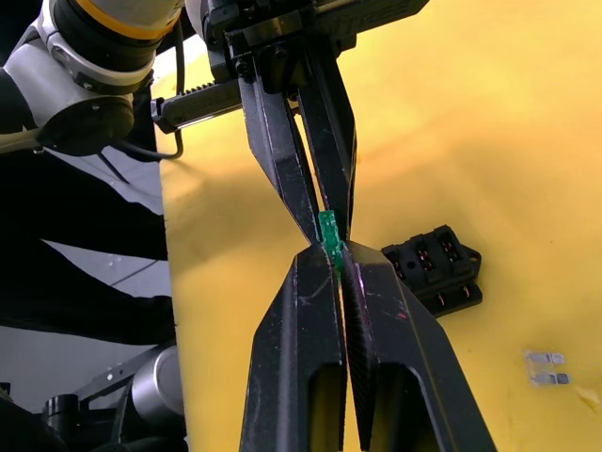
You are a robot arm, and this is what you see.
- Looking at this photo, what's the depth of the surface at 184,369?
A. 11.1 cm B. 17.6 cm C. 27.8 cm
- C
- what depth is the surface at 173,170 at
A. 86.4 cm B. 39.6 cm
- B
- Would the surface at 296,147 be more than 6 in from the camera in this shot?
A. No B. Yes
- A
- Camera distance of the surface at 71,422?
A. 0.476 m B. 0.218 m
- A
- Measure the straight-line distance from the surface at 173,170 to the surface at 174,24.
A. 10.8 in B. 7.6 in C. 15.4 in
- B
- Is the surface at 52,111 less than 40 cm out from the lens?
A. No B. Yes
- B
